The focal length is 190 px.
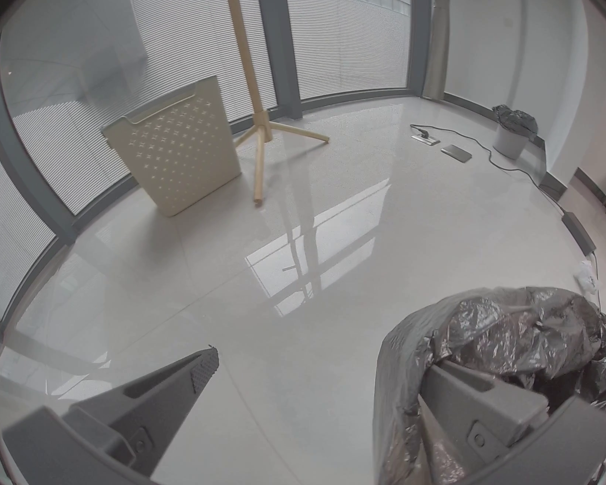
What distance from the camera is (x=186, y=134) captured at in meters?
0.468

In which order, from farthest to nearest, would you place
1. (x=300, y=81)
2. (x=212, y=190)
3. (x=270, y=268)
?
1. (x=300, y=81)
2. (x=212, y=190)
3. (x=270, y=268)

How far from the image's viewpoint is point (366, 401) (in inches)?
9.11

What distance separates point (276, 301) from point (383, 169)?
1.814 ft

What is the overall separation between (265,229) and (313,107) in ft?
3.571

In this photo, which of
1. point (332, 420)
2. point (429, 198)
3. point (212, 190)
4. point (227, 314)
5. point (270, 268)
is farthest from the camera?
point (212, 190)

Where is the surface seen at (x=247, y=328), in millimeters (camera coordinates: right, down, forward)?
(-105, 159, 331)

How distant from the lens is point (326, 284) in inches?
14.61

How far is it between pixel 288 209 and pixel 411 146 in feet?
2.114

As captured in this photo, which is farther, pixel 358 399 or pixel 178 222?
pixel 178 222

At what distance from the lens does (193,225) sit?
535mm

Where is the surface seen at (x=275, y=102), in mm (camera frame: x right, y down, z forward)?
(-179, -880, 1055)

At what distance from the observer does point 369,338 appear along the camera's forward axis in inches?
11.61

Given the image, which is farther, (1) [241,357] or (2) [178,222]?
(2) [178,222]

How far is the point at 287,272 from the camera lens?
398mm

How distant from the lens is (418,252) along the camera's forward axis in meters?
0.392

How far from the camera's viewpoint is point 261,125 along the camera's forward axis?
1.958 feet

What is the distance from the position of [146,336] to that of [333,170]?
70.5 centimetres

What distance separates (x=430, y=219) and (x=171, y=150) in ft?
2.441

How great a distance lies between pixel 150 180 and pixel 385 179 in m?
0.717

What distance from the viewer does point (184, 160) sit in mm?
509

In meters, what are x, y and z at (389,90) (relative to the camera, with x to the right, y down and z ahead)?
(0.738, -1.347, 1.346)

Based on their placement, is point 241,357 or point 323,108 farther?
point 323,108
